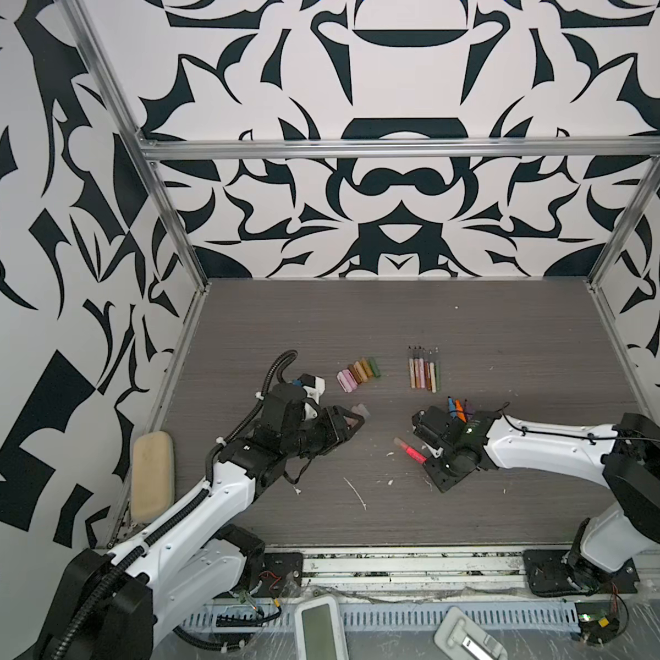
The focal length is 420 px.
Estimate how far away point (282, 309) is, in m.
1.21
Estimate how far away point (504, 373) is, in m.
1.04
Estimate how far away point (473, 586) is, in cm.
74.2
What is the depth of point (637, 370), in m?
1.09
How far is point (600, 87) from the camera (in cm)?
86.6
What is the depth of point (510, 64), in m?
0.83
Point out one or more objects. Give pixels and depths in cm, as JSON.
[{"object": "green pen pink cap", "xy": [438, 371], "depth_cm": 102.4}, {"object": "white tablet device", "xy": [319, 628], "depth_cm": 66.8}]
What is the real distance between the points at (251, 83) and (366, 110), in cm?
24.2
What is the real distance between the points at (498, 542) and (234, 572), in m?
0.48
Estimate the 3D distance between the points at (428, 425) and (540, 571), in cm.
34.5
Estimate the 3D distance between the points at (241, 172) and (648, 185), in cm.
99.1
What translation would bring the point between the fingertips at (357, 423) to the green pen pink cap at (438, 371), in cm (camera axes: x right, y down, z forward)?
18.8, -7.9, 20.2
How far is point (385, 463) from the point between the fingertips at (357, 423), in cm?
13.5
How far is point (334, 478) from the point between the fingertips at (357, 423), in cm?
14.4
